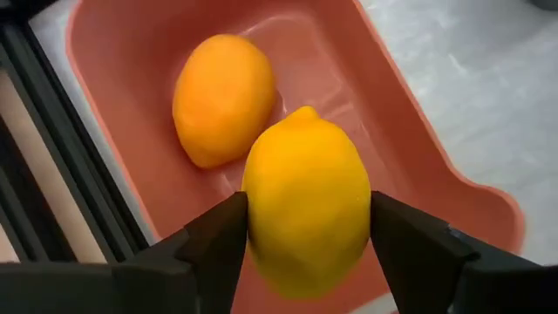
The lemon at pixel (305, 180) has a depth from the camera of 9.1 centimeters.
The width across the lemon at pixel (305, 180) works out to 4.2 centimeters.
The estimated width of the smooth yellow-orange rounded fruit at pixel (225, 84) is 5.3 centimeters.
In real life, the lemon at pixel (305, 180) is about 6.8 centimeters long.
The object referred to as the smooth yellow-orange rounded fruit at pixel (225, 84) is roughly 7.6 centimeters long.
